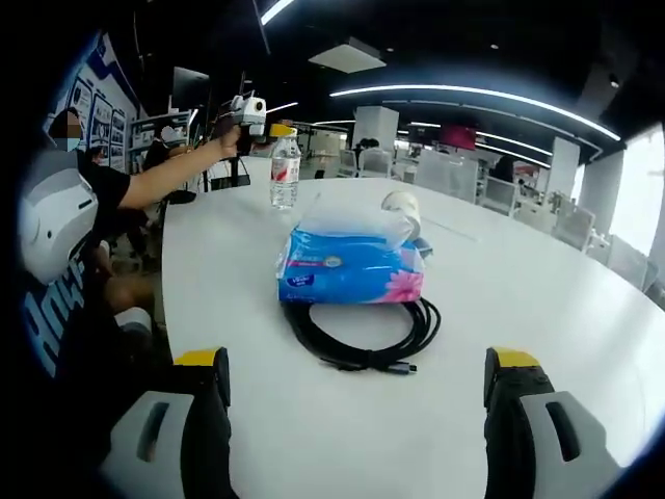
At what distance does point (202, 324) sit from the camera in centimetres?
16.8

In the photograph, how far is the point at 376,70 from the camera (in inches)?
104.08

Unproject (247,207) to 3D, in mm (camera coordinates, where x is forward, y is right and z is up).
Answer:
(505, -262, 116)

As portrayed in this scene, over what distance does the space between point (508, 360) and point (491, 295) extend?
22.7 centimetres

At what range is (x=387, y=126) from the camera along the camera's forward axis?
412.8 cm

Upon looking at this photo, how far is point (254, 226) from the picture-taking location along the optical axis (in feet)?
1.300

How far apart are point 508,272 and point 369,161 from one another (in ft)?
9.880

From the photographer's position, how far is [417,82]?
8.950ft

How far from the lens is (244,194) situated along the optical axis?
24.22 inches

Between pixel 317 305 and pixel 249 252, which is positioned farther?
pixel 249 252

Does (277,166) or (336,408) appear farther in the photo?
(277,166)

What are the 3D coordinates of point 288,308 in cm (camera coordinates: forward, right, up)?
(21.2, -6.4, -5.5)

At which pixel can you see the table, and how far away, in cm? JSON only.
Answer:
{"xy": [520, 301], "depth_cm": 25.2}

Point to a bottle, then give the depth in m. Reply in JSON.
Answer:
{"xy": [284, 172], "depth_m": 0.418}

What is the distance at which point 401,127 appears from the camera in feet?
14.213

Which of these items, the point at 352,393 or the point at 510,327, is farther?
the point at 510,327

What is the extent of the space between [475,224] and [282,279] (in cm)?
61.6

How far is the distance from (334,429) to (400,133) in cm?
524.8

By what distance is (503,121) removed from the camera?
9.749 ft
